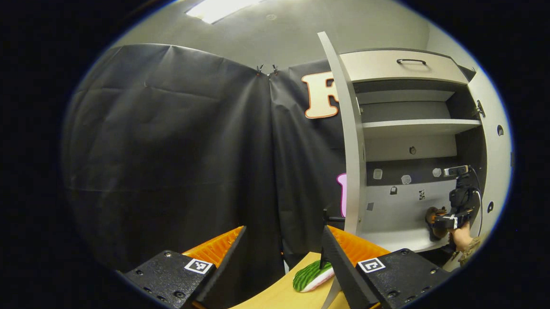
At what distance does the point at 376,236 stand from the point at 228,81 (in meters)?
0.960

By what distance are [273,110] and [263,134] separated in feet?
0.578

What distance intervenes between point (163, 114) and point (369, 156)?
78.8 cm

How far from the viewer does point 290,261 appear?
2.457 feet

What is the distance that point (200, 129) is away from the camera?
0.486m

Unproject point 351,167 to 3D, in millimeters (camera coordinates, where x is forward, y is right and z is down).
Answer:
(149, 83, 16)

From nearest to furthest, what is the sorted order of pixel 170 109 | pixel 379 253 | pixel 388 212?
1. pixel 379 253
2. pixel 170 109
3. pixel 388 212

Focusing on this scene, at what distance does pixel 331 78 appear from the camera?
0.675 metres

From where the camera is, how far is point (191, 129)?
457mm

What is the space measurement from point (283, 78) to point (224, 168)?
71.5 centimetres

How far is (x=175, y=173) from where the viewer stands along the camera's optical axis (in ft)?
1.305

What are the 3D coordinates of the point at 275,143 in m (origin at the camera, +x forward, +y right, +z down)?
(0.786, 0.001, -0.065)

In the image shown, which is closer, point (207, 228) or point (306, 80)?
point (207, 228)

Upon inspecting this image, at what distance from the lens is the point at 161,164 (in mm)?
363

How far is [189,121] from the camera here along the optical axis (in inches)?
17.78

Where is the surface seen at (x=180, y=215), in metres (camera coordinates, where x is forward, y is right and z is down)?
(0.381, -0.303, 0.213)

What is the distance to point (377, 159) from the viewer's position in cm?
53.4

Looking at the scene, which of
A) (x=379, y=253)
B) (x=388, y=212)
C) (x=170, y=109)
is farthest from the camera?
(x=388, y=212)

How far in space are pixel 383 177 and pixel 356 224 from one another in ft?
1.706

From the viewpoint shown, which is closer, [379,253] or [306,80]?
[379,253]

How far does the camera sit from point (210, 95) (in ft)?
1.731

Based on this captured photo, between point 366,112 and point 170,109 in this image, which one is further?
point 366,112

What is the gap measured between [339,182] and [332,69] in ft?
1.996
